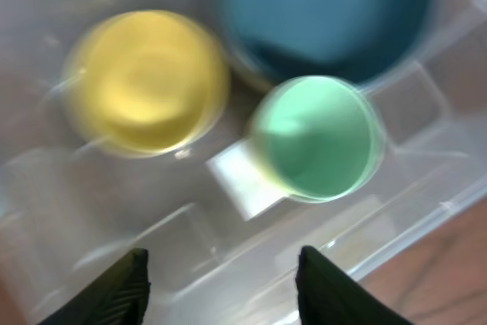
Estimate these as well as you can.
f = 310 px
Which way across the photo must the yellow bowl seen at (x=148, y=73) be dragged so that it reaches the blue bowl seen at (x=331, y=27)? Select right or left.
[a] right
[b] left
[a]
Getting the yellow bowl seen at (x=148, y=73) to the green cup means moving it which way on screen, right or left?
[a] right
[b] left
[a]
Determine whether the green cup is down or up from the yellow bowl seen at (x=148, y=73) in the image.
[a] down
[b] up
[a]
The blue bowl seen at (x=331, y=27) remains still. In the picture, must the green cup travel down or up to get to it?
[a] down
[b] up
[b]
